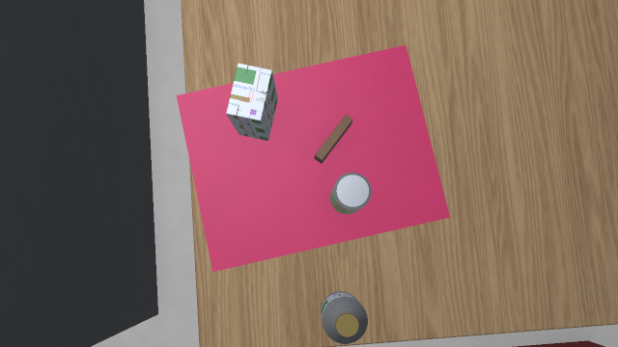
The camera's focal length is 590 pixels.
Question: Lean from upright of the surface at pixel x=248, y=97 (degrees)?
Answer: 90°

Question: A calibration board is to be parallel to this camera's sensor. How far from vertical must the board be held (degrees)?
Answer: 83°

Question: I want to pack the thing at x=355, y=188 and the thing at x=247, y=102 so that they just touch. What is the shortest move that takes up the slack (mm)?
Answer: 131 millimetres

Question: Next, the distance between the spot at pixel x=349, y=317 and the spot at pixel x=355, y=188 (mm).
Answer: 175 millimetres

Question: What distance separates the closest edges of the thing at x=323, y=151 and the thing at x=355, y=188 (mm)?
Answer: 42 millimetres

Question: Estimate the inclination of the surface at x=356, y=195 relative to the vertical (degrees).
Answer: 90°

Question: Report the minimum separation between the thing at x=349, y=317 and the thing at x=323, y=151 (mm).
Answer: 206 millimetres

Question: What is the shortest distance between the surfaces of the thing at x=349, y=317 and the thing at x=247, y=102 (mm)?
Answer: 266 millimetres

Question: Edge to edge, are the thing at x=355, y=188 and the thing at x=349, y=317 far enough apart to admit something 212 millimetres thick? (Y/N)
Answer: N

